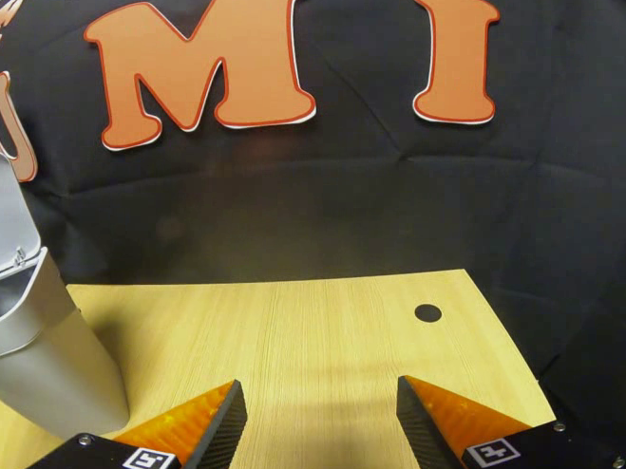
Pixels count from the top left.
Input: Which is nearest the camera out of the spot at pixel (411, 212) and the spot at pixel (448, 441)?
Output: The spot at pixel (448, 441)
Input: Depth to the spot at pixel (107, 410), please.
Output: 30.2 centimeters
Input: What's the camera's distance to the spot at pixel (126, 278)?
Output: 63.3 centimeters
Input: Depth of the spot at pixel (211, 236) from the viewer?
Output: 55.8 centimeters
